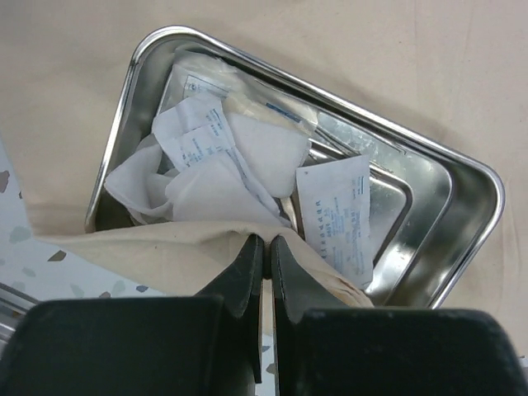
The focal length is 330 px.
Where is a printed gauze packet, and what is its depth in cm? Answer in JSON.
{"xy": [334, 189], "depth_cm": 23.9}
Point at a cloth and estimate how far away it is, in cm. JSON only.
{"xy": [437, 66], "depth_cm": 21.2}
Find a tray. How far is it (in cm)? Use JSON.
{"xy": [437, 200], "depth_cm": 24.1}
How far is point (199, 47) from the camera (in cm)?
21.3
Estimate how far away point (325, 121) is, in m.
0.23
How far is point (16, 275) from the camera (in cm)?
27.5
